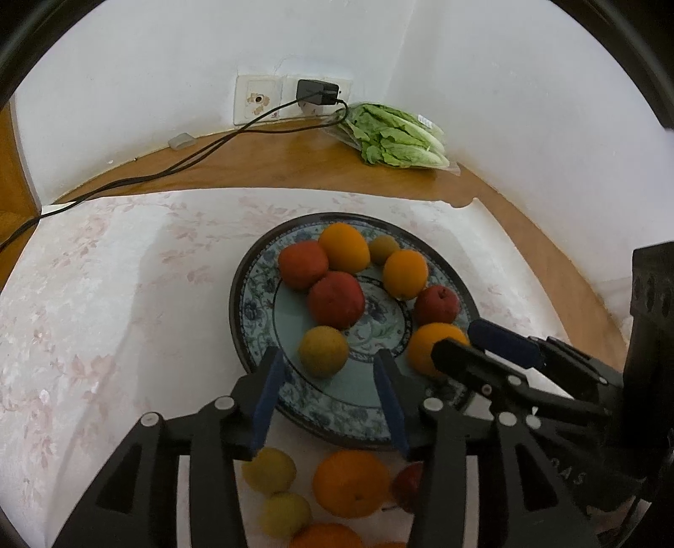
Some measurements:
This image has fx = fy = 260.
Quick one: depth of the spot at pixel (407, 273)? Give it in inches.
Somewhere near 6.5 inches.

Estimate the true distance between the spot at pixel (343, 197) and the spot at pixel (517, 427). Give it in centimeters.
~25.1 centimeters

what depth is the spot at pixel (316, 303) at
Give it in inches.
Roughly 5.7 inches.

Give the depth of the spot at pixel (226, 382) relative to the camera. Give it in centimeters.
About 12.7 centimeters.

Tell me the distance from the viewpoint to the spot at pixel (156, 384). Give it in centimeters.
The camera is 11.4 centimeters from the spot at pixel (156, 384).

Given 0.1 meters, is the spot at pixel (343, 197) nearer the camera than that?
no

